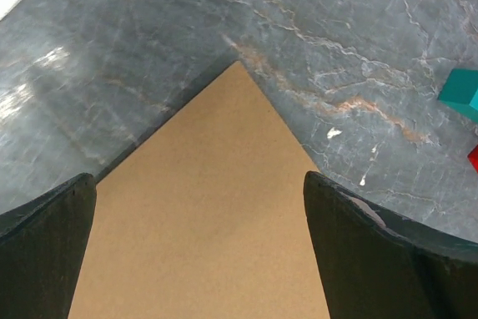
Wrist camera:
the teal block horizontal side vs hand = right
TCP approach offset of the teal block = 9.2 cm
